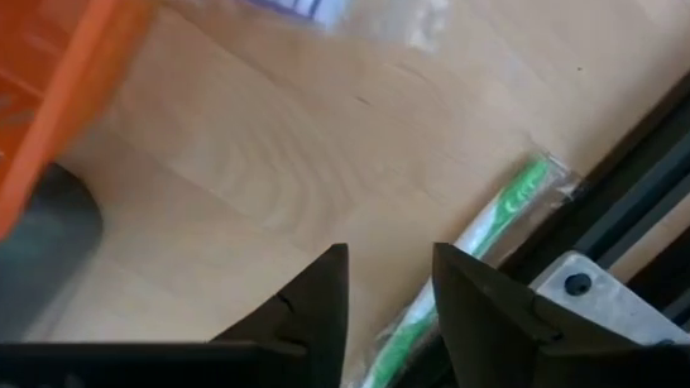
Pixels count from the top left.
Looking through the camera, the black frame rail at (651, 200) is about 14.9 cm away.
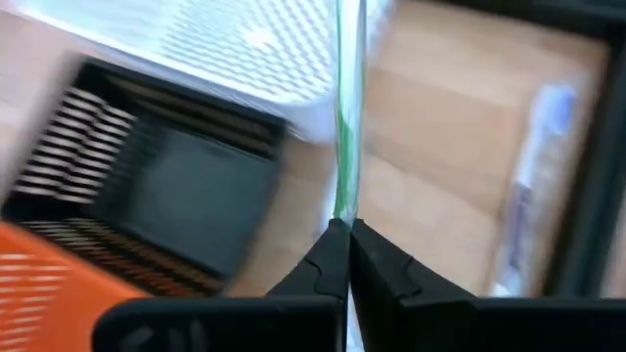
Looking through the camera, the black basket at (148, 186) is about 22.6 cm away.
